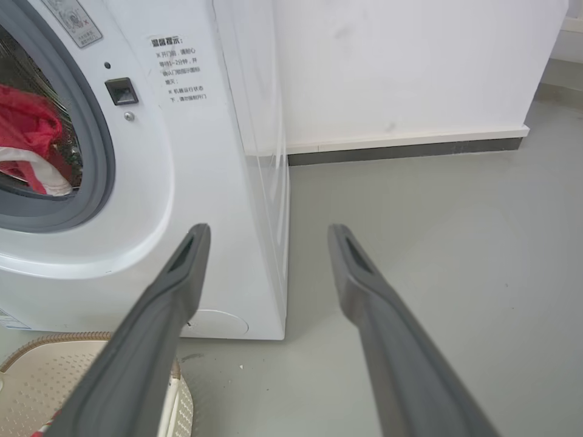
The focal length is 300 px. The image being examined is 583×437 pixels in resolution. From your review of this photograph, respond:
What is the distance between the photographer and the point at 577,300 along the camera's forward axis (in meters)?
0.58

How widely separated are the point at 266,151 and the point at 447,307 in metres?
0.46

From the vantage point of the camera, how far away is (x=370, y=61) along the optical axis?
0.77 m

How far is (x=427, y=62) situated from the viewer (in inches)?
30.03

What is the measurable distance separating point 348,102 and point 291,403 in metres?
0.74

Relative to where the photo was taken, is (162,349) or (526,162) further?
(526,162)

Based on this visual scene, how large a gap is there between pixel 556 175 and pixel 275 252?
84.6 centimetres

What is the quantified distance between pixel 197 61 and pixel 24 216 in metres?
0.35

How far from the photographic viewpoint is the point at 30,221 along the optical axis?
367mm

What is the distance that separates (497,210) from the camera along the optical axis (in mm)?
765

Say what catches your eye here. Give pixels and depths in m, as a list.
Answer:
- dark skirting [399, 149]: 0.931 m

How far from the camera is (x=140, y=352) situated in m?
0.06

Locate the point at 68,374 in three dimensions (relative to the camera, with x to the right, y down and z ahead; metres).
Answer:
(-0.396, 0.278, 0.487)

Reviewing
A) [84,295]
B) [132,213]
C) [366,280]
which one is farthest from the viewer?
[84,295]

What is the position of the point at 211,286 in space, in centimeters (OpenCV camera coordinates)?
(-11.5, 9.7, 42.1)

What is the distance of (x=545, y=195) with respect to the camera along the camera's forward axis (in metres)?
0.79

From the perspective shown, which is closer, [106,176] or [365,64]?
[106,176]

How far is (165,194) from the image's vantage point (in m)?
0.32
